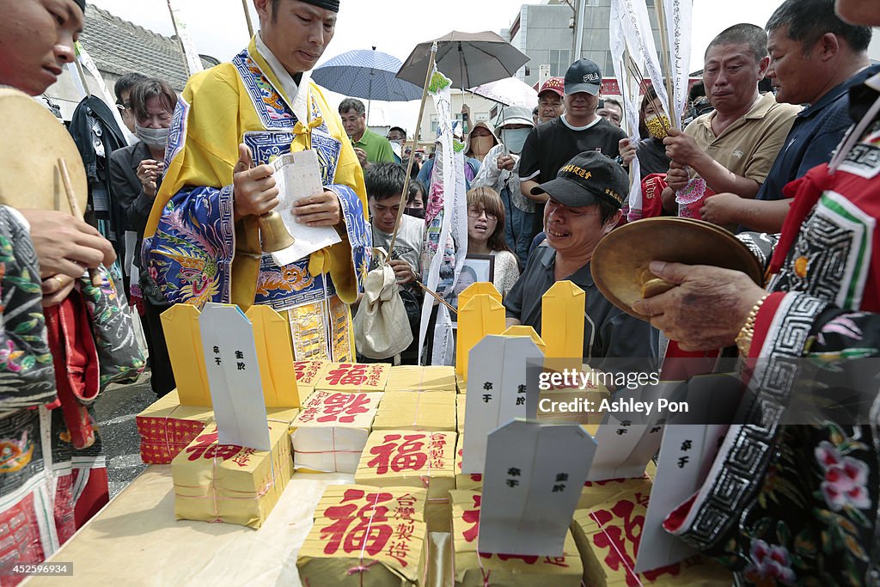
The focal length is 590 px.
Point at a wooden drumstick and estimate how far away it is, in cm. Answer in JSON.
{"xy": [76, 210], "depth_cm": 99.6}
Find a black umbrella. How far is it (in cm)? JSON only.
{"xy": [466, 59], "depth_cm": 429.5}
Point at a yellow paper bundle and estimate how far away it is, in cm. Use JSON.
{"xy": [230, 478], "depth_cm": 95.5}
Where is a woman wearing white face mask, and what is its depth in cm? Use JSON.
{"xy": [139, 200], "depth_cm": 240.1}
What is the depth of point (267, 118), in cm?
149.6
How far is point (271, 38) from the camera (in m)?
1.487
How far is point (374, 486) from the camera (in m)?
0.947
